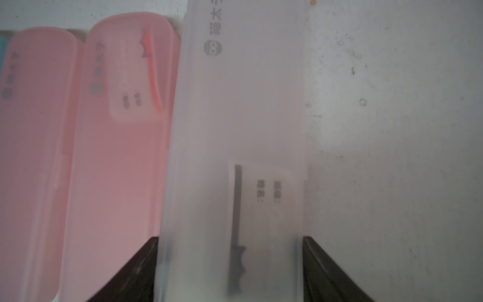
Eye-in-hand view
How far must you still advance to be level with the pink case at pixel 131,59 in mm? 83 mm
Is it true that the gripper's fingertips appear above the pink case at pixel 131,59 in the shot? no
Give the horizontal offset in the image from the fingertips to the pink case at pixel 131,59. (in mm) 80 mm left
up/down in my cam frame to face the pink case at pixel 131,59 up
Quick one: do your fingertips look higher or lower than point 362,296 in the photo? higher
